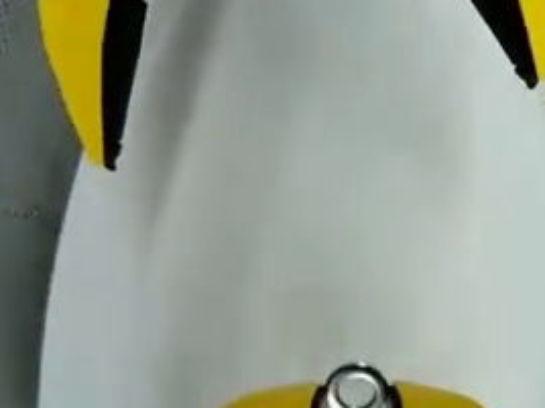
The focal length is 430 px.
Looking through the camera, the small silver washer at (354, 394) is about 0.127 m away.
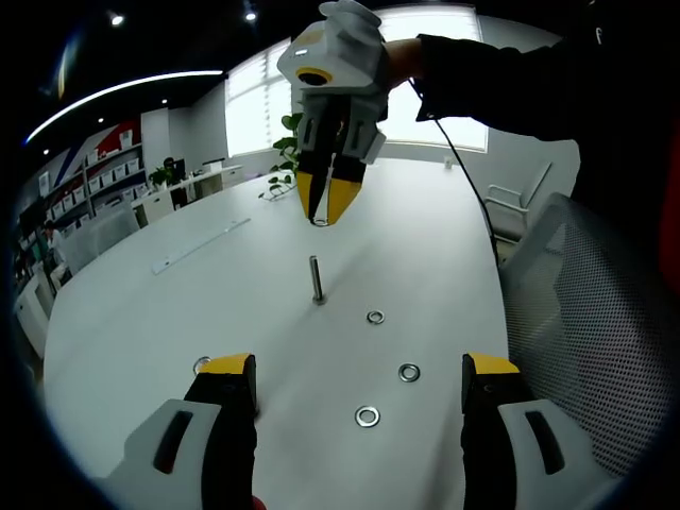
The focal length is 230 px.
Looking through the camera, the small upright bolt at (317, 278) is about 0.251 m away.
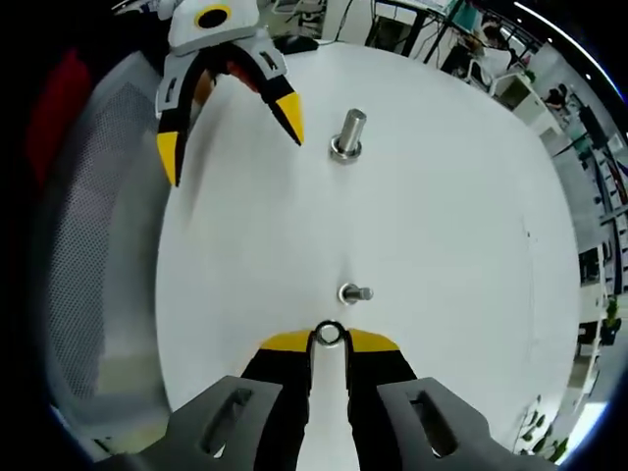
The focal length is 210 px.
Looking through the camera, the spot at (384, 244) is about 0.211 m away.
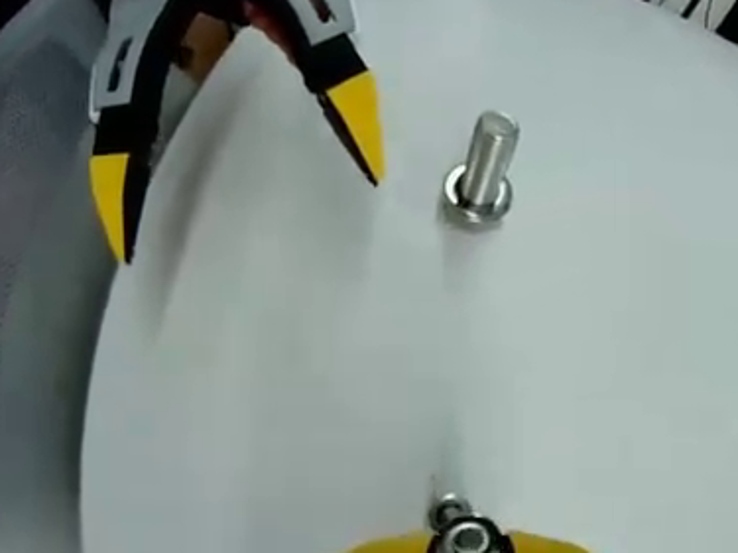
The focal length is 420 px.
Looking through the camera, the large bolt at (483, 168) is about 0.183 m away.
